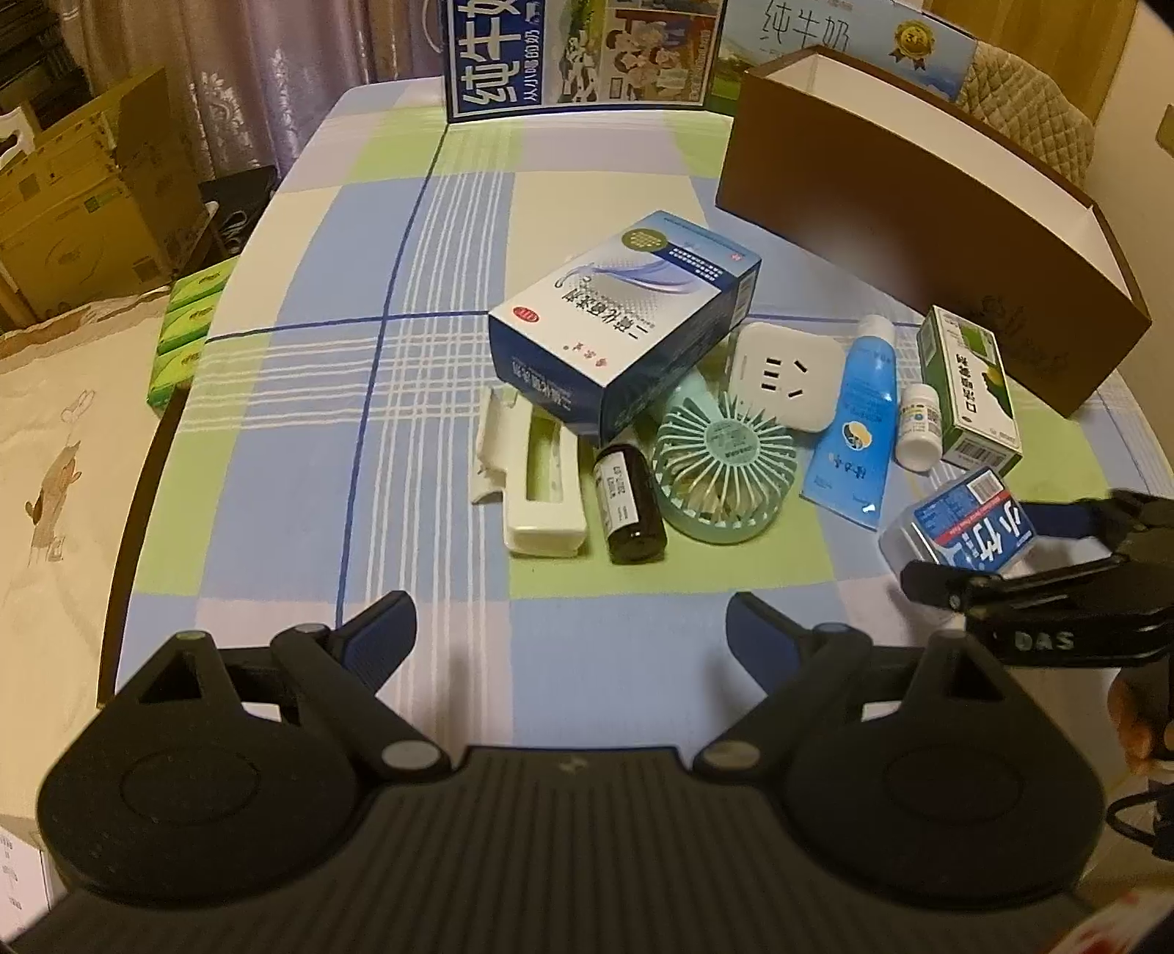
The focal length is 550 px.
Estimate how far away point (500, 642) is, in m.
0.204
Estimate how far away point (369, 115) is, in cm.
46.3
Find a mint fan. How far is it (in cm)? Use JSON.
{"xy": [723, 470], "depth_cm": 21.4}
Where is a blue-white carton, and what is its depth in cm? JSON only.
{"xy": [624, 323], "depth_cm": 20.5}
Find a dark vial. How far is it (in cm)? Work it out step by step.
Pixel: (628, 500)
Edge pixels: (616, 444), (641, 564)
Apparent span = √((641 − 616)² + (564 − 444)²) = 123 px
True span ≈ 5.1 cm
Distance = focal length × true span ÷ apparent span = 550 × 5.1 ÷ 123 = 22.8 cm
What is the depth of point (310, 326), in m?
0.296
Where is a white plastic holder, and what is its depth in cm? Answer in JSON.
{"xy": [535, 478], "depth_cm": 21.7}
